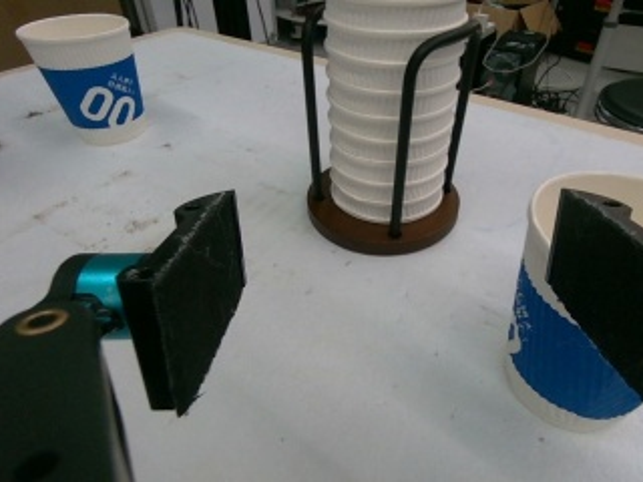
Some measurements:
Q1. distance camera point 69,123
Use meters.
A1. 0.441 meters

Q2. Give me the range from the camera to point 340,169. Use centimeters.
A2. 27.3 centimeters

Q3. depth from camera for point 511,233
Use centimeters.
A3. 28.2 centimeters

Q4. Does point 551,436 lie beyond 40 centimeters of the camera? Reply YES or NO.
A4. NO

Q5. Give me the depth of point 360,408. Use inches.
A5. 7.6 inches

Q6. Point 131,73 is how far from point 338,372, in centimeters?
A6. 31.7 centimeters

